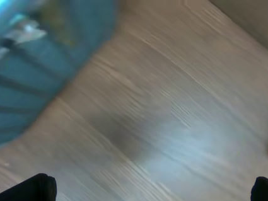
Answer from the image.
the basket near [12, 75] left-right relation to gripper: Left
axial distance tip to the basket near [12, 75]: 30.0 cm
